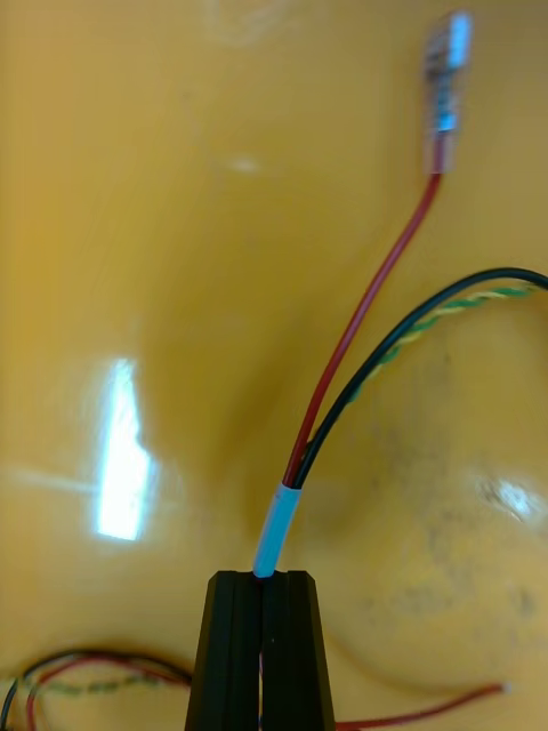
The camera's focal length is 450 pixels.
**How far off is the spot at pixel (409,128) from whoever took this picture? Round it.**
8 cm

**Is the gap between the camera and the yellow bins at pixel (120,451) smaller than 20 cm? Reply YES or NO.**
YES

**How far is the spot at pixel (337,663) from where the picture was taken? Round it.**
13 cm

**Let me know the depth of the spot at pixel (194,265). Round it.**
9 cm

